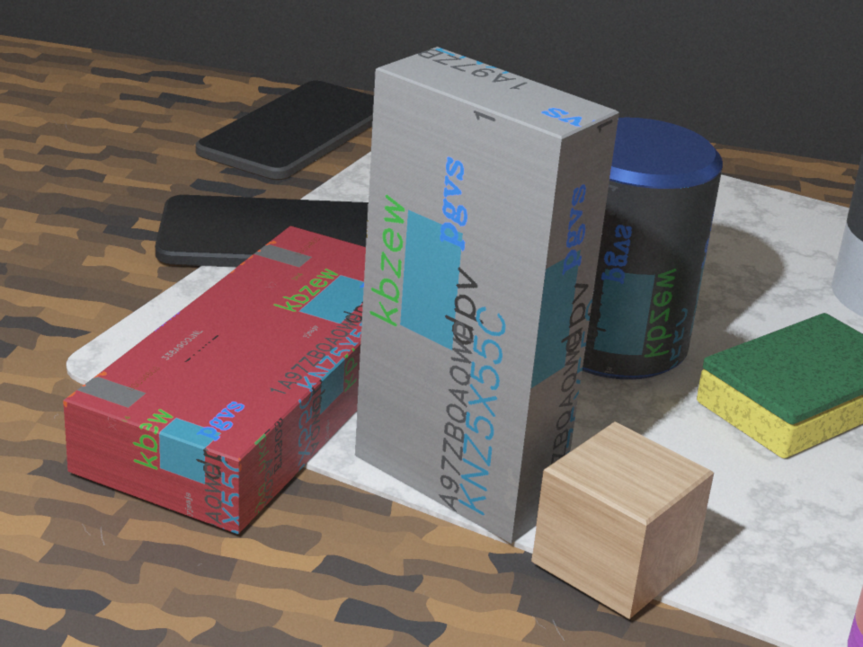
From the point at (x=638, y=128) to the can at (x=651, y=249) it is 6.7 cm.
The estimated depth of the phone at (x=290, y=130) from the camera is 94.4 cm.
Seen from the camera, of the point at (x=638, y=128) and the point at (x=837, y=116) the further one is the point at (x=837, y=116).
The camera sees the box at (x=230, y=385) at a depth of 62.8 cm.
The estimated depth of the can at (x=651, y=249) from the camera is 68.5 cm.
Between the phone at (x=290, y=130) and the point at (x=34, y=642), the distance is 46.8 cm.
